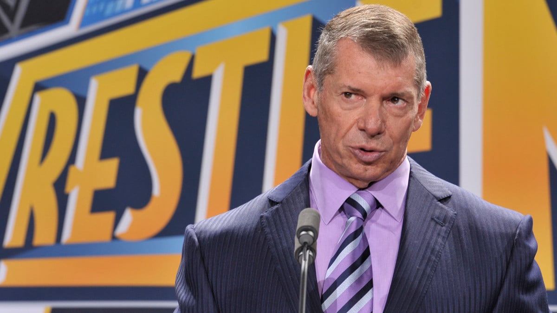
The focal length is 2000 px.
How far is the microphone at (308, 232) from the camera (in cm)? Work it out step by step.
Edges: (306, 208), (299, 262)
Real size across the view ~ 6.6 cm
Size in pixels = sqrt((306 - 299)**2 + (262 - 208)**2) = 54 px
Depth = focal length * real size / size in pixels = 2000 * 6.6 / 54 = 244.4 cm
